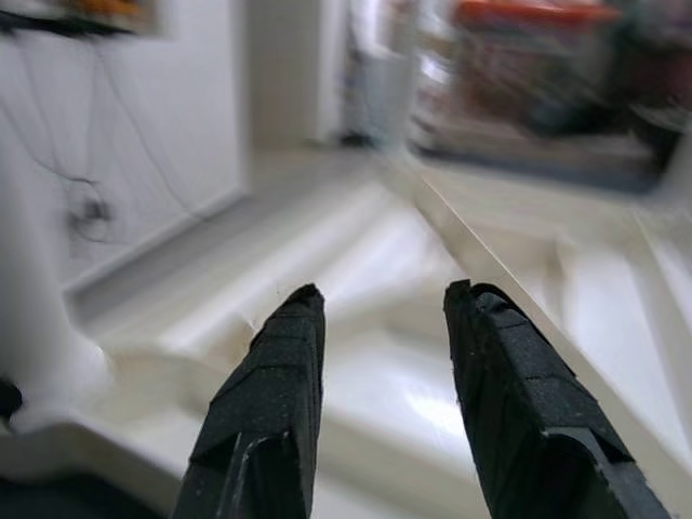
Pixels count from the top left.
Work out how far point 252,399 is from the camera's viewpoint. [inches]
Close to 2.5in.
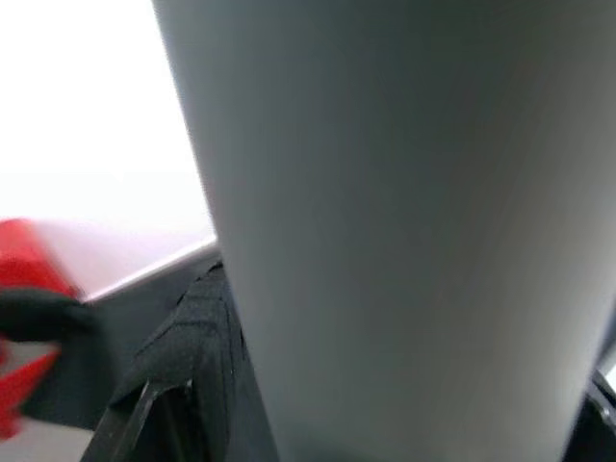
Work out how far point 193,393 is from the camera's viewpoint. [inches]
Close to 2.4in.
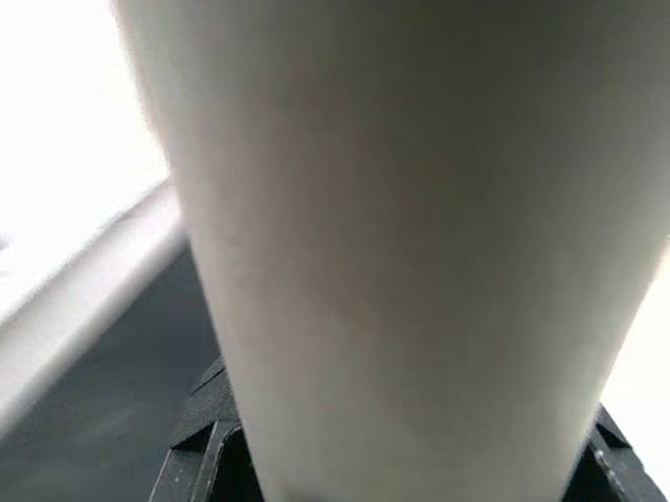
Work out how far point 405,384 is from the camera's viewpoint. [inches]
Close to 1.8in.
